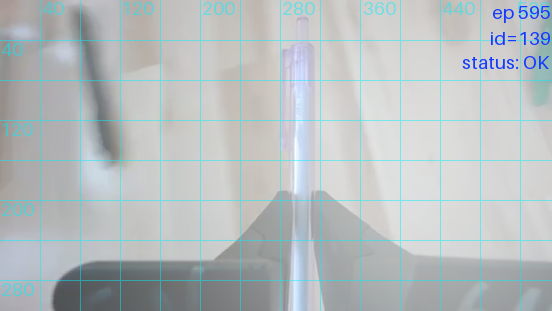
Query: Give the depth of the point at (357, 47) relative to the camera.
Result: 176 millimetres
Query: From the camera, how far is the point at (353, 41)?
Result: 178 millimetres
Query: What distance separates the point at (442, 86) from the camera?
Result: 162 millimetres
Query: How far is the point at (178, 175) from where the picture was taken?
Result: 186 millimetres
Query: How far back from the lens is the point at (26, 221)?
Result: 203 millimetres
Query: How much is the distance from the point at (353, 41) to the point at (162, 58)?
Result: 136 millimetres
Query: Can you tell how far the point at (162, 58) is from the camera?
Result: 205 millimetres
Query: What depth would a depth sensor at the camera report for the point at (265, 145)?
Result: 177 millimetres
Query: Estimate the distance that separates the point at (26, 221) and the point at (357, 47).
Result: 264 millimetres
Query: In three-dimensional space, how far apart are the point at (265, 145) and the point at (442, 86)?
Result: 111 millimetres
